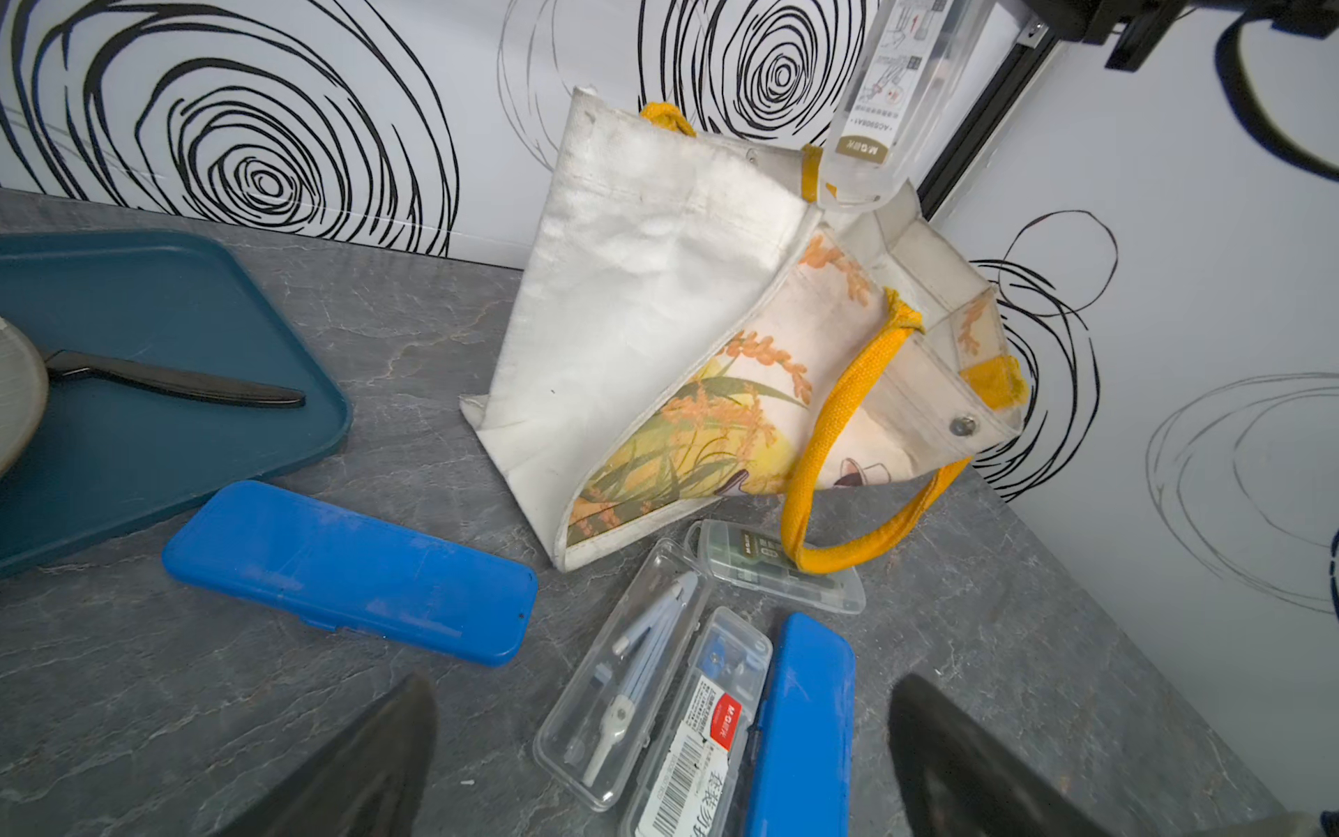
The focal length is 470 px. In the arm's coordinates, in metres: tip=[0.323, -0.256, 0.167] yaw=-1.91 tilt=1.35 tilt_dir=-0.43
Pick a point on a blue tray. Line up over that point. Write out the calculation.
Blue tray: at (144, 291)
Spot straight below the gripper: below the image
Offset right in the image ~ -0.294 m
Offset up in the image ~ 0.239 m
Image right, in the arm's axes = (cos(yaw), sin(yaw)) = (cos(-1.91), sin(-1.91)) = (-0.333, -0.943)
Image up, in the arm's axes = (-sin(yaw), cos(yaw)) = (0.943, -0.333)
Move = offset right * image right + offset up * image up = -0.294 * (-0.333, -0.943) + 0.239 * (0.943, -0.333) = (0.323, 0.198) m
New position = tip + move = (0.323, -0.256) + (0.323, 0.198) = (0.646, -0.058) m
Length of the move = sqrt(0.323**2 + 0.198**2) = 0.379 m
Already lined up (within 0.02 m)? 0.379 >= 0.02, so no
